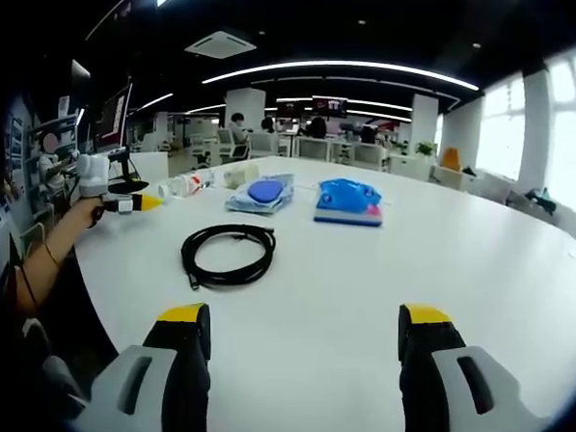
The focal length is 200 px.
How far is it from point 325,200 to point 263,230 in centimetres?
14.4

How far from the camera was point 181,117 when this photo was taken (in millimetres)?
4878

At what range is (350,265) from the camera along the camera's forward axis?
0.26 meters

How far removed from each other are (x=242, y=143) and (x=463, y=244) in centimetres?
399.6

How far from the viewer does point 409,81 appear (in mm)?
3699

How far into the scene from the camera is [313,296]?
205 mm

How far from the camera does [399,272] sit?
24.0cm

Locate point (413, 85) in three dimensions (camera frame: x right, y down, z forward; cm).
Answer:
(323.0, -345.6, 379.4)

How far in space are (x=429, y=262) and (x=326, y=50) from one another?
15.667ft

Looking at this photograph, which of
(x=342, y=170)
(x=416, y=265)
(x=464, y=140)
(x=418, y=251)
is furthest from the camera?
(x=464, y=140)

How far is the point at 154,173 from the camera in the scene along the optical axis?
5.745ft

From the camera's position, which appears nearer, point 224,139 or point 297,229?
point 297,229

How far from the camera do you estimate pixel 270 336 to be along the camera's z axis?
6.15 inches

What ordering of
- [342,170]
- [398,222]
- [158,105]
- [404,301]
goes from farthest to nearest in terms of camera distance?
[158,105], [342,170], [398,222], [404,301]

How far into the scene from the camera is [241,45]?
2944mm

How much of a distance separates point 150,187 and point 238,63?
5039 millimetres

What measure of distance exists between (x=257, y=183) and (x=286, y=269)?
312mm

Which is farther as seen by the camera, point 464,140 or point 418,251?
point 464,140

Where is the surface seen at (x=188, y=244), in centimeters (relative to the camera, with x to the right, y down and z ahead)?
(-13.9, 3.9, 26.0)

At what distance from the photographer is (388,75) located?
3787 millimetres

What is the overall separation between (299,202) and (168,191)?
0.34 m

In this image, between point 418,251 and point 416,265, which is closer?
point 416,265

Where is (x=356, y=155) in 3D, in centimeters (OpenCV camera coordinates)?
(111.1, -98.9, 311.5)
